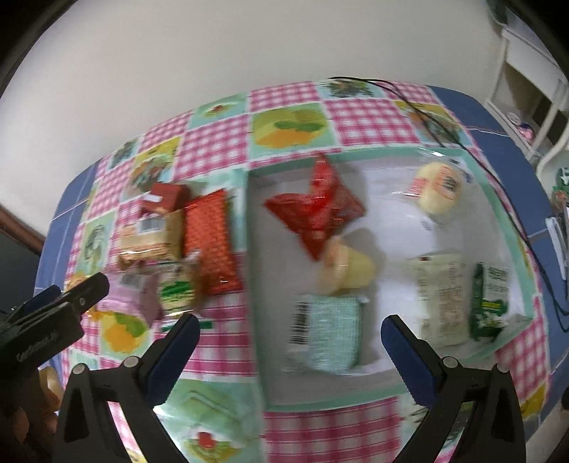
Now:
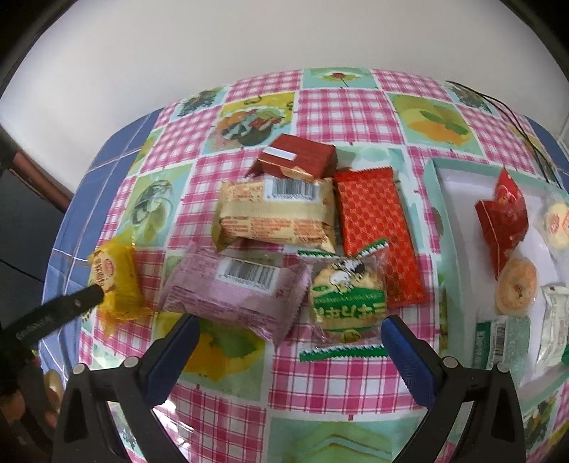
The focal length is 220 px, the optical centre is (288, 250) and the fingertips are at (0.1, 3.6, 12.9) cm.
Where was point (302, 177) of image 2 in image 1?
[163, 213]
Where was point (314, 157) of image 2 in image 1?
[169, 197]
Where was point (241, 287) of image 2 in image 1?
[125, 289]
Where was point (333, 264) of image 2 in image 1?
[167, 269]
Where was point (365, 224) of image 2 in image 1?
[196, 238]
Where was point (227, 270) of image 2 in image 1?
[120, 280]
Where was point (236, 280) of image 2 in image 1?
[123, 285]
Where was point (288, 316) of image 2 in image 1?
[154, 305]
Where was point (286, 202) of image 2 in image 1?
[146, 234]
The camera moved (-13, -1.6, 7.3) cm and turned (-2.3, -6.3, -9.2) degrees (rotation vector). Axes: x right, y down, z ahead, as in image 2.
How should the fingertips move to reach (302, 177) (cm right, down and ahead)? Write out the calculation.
Same point in image 1: (163, 213)
Lens distortion: too large to triangulate
Depth by eye ≈ 17.8 cm
Right of the camera ≈ 1.2 cm
Down from the camera ≈ -6.2 cm
Offset = (right, down, depth) − fingertips = (1.2, -6.2, 17.8) − (0.1, 3.6, 12.9) = (1.1, -9.8, 4.9) cm
Would closing now pinch that exact spot? no
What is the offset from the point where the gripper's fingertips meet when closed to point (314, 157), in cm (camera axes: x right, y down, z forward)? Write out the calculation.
Same point in image 1: (169, 197)
Lens distortion: too large to triangulate
Depth by eye ≈ 17.7 cm
Right of the camera ≈ 2.3 cm
Down from the camera ≈ -8.1 cm
Offset = (right, down, depth) − fingertips = (2.3, -8.1, 17.7) − (0.1, 3.6, 12.9) = (2.2, -11.7, 4.8) cm
Would closing now pinch that exact spot? no
